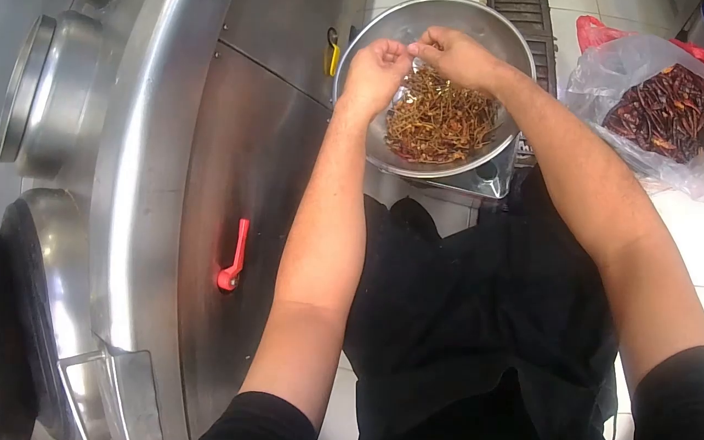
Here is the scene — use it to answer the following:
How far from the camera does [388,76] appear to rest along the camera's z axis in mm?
413

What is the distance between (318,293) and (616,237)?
1.041 ft

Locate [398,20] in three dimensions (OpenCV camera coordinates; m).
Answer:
(0.078, -0.355, 0.518)

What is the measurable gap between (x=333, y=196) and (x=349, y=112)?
0.353 feet

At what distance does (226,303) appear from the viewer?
0.412m

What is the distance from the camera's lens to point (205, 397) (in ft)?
1.220

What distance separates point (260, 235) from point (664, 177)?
0.600 meters

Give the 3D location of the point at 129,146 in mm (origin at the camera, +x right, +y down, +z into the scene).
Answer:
(-209, -69, 261)

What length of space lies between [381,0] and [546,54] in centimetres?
58.1

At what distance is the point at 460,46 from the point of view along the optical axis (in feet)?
1.211

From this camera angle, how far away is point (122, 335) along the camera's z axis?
0.260 m

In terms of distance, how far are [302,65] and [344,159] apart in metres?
0.276

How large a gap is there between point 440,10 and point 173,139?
1.553 ft

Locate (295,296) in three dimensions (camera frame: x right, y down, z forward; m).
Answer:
(-0.064, 0.085, 0.365)

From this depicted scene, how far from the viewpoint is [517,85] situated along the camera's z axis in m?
0.329

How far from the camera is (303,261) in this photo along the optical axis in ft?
1.226

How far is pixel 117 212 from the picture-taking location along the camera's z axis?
0.259 meters

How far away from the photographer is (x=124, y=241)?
26.0 cm

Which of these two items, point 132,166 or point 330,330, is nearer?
point 132,166
